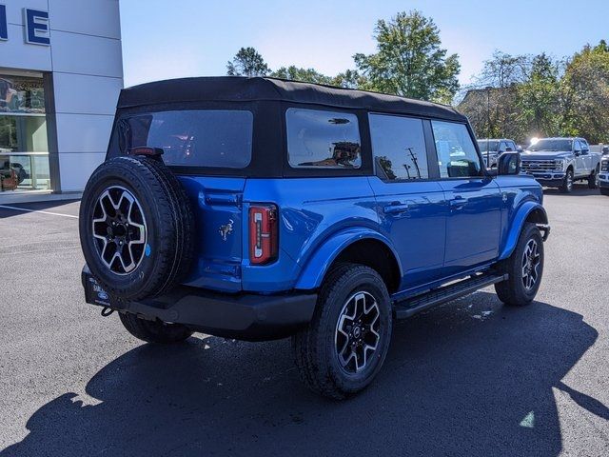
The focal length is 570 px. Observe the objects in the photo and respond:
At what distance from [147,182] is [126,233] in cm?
38

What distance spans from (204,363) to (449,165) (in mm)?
2643

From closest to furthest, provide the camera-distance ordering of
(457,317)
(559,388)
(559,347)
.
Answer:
1. (559,388)
2. (559,347)
3. (457,317)

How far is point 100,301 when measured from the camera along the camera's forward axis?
383cm

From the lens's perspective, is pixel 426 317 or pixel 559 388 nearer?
pixel 559 388

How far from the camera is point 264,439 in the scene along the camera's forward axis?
320 centimetres

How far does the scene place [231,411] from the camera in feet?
11.6

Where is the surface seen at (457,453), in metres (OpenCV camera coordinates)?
(0.82, 1.21, 3.04)

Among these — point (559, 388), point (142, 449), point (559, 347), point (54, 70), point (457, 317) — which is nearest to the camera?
point (142, 449)

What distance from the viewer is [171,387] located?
388 centimetres

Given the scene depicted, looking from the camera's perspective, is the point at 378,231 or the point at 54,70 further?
the point at 54,70

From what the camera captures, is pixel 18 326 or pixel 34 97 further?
pixel 34 97

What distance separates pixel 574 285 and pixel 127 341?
16.9 ft

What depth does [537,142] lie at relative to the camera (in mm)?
21547

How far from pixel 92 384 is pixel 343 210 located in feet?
6.89

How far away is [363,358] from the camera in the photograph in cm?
384

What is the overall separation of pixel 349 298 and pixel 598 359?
2.20 metres

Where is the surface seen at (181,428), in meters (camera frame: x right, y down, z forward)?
(-0.72, 1.17, 3.30)

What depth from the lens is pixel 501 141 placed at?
2098 centimetres

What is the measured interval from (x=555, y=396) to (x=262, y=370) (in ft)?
6.63

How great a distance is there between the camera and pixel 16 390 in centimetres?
379

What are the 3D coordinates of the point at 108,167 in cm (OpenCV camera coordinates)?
(-117, -37, 337)

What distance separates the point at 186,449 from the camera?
3.07 meters
